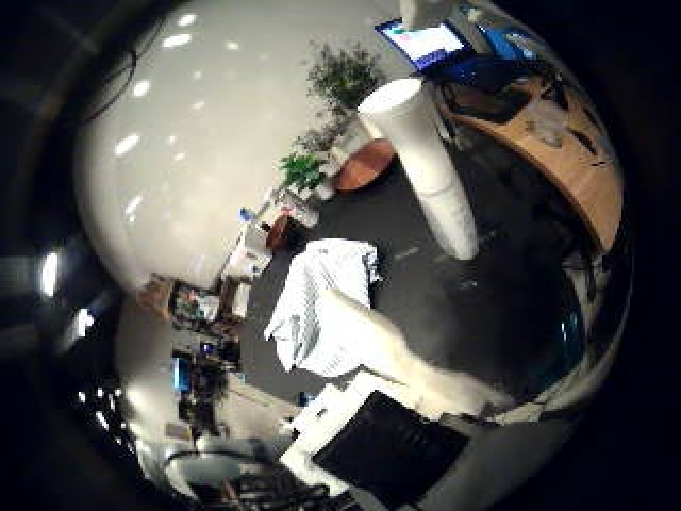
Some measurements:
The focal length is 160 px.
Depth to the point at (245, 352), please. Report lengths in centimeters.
Roughly 64.6 cm.

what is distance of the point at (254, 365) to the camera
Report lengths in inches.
The point at (254, 365) sits about 21.5 in away.

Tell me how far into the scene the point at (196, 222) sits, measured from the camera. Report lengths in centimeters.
Roughly 96.8 cm from the viewpoint.

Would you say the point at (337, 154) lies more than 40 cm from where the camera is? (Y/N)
Y.

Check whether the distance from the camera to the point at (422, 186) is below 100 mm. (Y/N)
N.

